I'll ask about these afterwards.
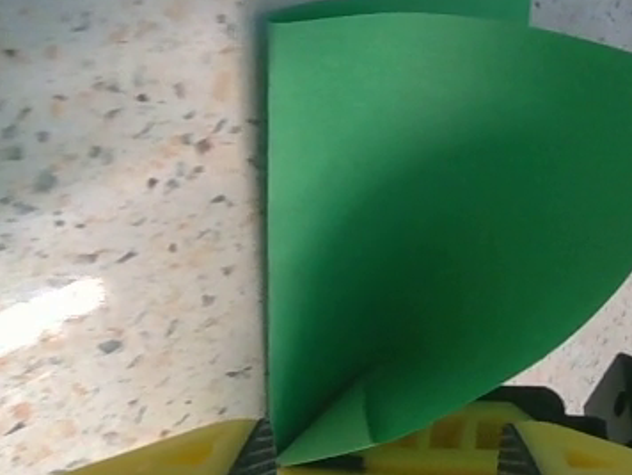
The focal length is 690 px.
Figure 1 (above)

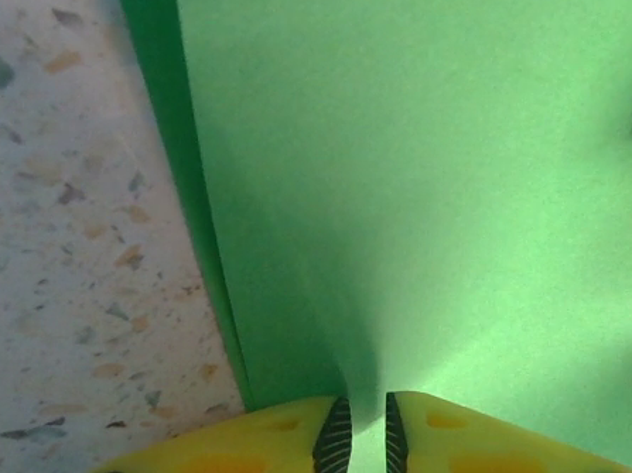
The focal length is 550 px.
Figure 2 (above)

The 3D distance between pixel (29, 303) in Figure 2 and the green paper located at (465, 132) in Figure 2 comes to 6.0 cm.
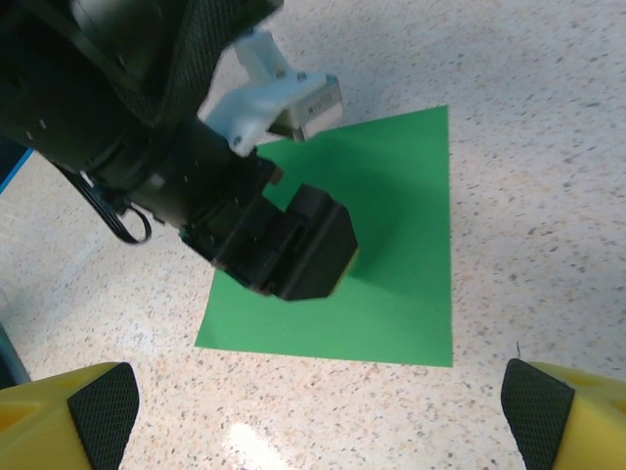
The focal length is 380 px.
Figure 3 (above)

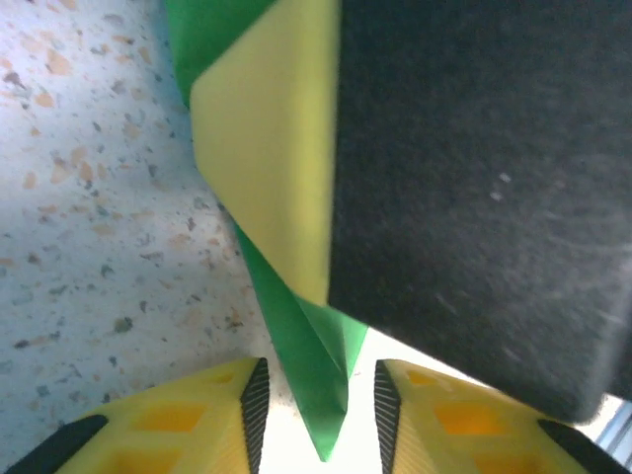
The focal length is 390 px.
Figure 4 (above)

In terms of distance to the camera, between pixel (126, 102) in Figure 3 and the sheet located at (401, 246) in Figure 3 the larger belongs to the sheet located at (401, 246) in Figure 3.
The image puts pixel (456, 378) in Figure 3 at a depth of 21.8 cm.
